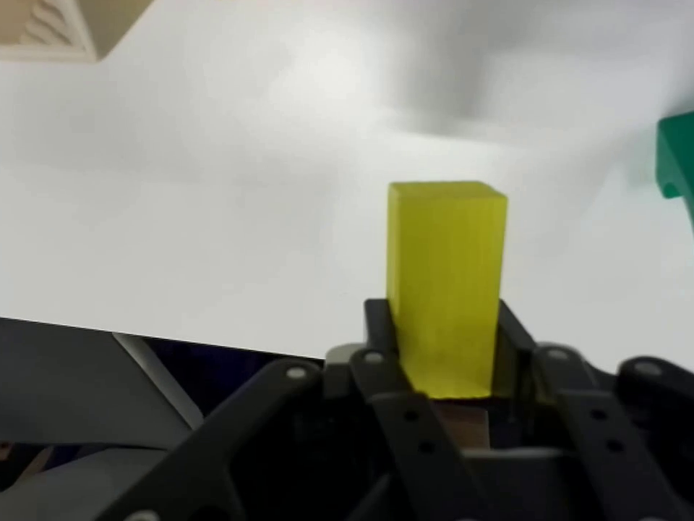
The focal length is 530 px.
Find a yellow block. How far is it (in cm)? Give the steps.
Pixel: (444, 214)
Edges: (388, 287), (499, 291)
Apparent size = sqrt((499 - 388)^2 + (291 - 287)^2) = 111 px
Physical size: about 3.0 cm
Distance = focal length * physical size / apparent size = 530 * 3.0 / 111 = 14.3 cm
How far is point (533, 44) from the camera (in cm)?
17.1
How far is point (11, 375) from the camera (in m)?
0.906
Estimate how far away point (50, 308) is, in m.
0.320
